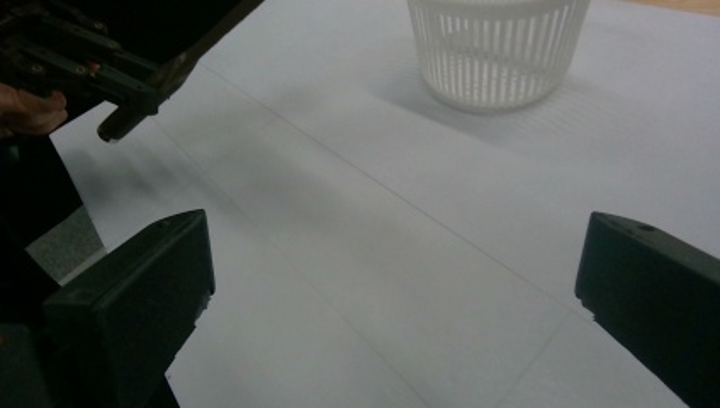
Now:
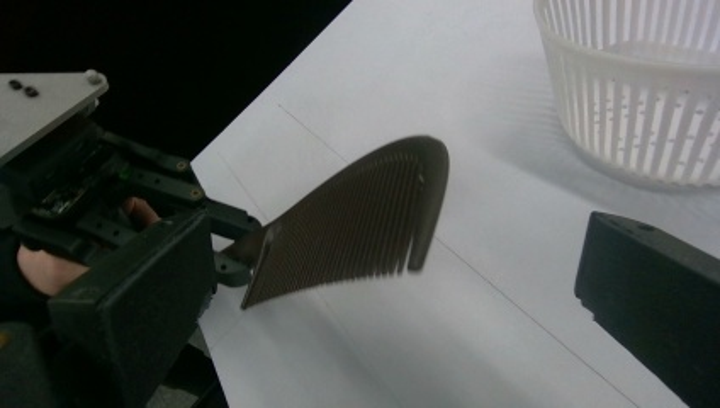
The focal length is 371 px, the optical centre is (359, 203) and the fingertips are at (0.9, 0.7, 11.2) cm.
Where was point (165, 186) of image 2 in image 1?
[85, 34]
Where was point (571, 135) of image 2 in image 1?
[429, 81]
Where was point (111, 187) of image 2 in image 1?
[34, 27]
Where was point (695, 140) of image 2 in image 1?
[517, 77]
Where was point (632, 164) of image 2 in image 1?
[469, 98]
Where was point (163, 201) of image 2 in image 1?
[84, 51]
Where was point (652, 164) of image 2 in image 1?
[485, 97]
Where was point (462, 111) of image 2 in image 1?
[355, 70]
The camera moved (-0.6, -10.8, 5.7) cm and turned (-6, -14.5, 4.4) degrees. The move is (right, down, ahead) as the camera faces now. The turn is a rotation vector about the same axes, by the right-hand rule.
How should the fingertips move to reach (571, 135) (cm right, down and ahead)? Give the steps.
Same point in image 1: (429, 81)
Lens distortion: small
With the camera's turn undone = (429, 81) rotated by (6, 14.5, -4.4) degrees = (526, 14)
Disparity in y = 14 - 135 = -121 px
Pixels from centre = 14 - 203 = -189 px
Depth = (focal length * move down - pixels from centre * move ahead) / disparity = (371 * (-10.8) - (-189) * 5.7) / (-121) = (-4006.8 - (-1077.3)) / (-121) = -2929.5 / (-121) = 24.2 cm
Right of the camera: about 14.0 cm
Down from the camera: about -4.5 cm
Offset = (right, down, depth) - fingertips = (14.0, -4.5, 24.2) - (0.9, 0.7, 11.2) = (13.1, -5.2, 13.0) cm
If I closed now, would that point be between the fingertips? no
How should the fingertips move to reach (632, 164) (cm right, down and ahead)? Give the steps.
Same point in image 1: (469, 98)
Lens distortion: small
With the camera's turn undone = (469, 98) rotated by (6, 14.5, -4.4) degrees = (577, 25)
Disparity in y = 25 - 164 = -139 px
Pixels from centre = 25 - 203 = -178 px
Depth = (focal length * move down - pixels from centre * move ahead) / disparity = (371 * (-10.8) - (-178) * 5.7) / (-139) = (-4006.8 - (-1014.6)) / (-139) = -2992.2 / (-139) = 21.5 cm
Right of the camera: about 16.0 cm
Down from the camera: about -2.3 cm
Offset = (right, down, depth) - fingertips = (16.0, -2.3, 21.5) - (0.9, 0.7, 11.2) = (15.1, -3.0, 10.3) cm
If I closed now, would that point be between the fingertips? no
